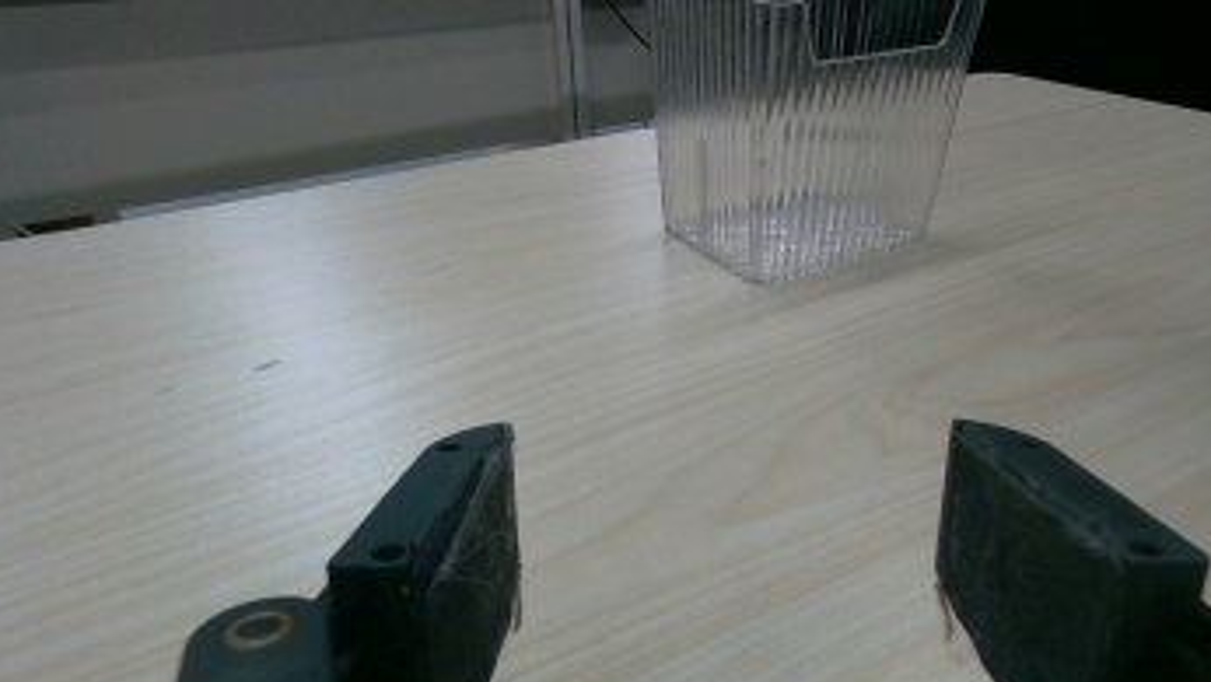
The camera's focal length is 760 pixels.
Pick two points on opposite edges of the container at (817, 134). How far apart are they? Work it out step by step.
Physical span ≈ 12.0 cm
Edge pixels: (659, 141), (946, 141)
Span in the image = 946 − 659 = 287 px
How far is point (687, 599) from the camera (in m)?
0.176
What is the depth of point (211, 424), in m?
0.235
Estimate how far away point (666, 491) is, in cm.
20.8
